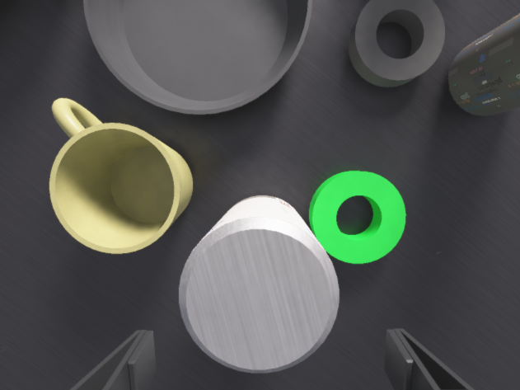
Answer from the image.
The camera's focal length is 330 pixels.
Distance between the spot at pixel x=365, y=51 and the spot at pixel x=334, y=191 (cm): 10 cm
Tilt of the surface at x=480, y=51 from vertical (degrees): 0°
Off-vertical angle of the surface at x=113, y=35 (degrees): 27°
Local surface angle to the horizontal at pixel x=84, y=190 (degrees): 84°
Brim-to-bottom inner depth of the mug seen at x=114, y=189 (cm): 6 cm
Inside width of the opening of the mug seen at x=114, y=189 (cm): 7 cm
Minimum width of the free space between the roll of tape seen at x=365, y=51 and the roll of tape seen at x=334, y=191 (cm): 6 cm
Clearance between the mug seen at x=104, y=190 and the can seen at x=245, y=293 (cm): 2 cm
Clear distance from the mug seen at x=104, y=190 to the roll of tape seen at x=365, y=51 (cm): 14 cm
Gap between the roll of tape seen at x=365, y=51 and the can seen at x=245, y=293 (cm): 11 cm
